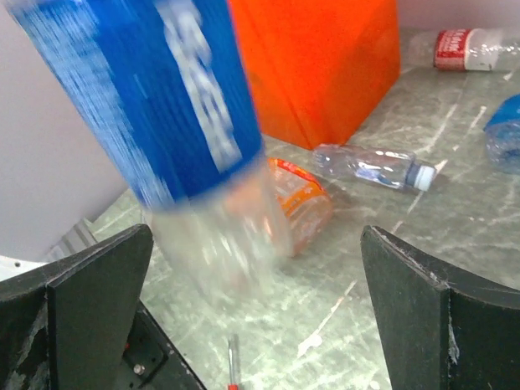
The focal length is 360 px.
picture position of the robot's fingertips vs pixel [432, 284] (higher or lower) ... higher
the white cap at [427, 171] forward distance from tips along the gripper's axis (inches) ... 9.2
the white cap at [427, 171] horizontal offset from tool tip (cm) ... right: 20.6
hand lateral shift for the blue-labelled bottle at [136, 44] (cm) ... left: 3.2
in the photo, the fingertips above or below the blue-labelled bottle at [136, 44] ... below
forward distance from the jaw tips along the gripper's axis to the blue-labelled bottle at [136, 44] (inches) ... 0.6
